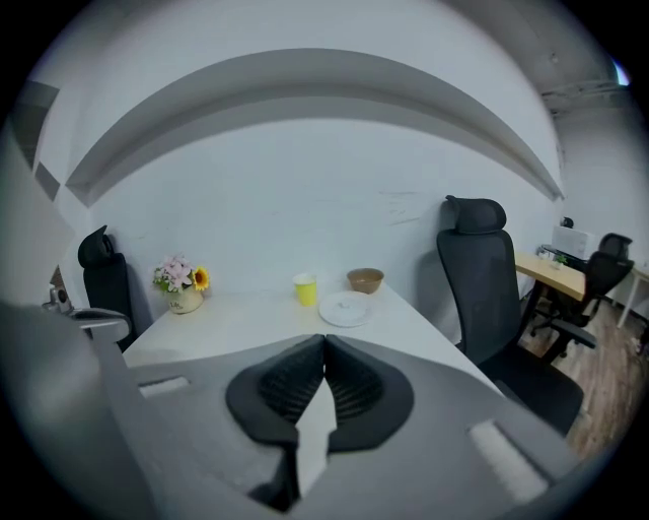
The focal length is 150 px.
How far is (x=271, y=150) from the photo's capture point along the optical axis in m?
0.399

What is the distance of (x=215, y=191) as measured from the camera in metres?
0.407

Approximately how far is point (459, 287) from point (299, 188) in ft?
1.982

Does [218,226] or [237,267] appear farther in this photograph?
[237,267]

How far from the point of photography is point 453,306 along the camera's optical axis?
0.695 metres

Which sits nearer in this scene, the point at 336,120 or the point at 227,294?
the point at 336,120

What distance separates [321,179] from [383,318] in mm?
431

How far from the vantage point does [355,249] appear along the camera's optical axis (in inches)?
20.69

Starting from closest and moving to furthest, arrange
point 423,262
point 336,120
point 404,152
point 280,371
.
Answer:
point 280,371
point 336,120
point 404,152
point 423,262

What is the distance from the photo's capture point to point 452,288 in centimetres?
40.9

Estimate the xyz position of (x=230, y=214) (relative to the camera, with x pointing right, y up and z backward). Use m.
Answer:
(-0.305, 0.143, -0.436)

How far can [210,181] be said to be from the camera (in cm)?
39.4

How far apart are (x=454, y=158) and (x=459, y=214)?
302mm

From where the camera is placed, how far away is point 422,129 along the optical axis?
427mm

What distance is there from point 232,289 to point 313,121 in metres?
0.637

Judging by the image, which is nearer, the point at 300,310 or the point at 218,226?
the point at 300,310

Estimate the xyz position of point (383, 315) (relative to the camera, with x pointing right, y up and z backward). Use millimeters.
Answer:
(141, -136, -348)

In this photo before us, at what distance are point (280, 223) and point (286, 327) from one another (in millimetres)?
306

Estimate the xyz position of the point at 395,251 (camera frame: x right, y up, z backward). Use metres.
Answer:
(0.265, 0.030, -0.550)

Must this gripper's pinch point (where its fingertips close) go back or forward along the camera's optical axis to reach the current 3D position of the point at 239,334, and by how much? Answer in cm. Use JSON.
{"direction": "forward", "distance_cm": 20.8}

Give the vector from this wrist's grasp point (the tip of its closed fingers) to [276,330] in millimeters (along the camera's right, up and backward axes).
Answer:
(-108, -112, -222)

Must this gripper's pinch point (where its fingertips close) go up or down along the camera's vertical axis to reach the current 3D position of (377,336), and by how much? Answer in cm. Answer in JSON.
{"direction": "down", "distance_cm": 10.5}

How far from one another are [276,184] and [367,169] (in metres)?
0.298

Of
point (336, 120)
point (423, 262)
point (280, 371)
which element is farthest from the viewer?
point (423, 262)

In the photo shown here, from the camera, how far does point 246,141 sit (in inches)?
14.87

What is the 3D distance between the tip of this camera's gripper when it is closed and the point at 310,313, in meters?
0.296

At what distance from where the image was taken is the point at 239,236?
46.0cm
